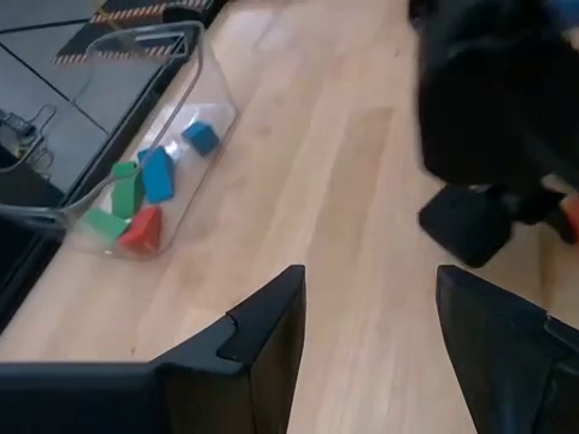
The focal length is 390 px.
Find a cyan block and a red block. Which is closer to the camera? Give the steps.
Cyan block: at (158, 164), depth: about 44.4 cm
Red block: at (140, 240), depth: about 38.1 cm
Comparison: 38.1 < 44.4
Closer: red block
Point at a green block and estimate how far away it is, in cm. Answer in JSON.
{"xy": [127, 194], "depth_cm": 43.8}
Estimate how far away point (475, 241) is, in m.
0.24
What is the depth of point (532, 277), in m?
0.29
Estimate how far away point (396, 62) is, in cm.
47.1
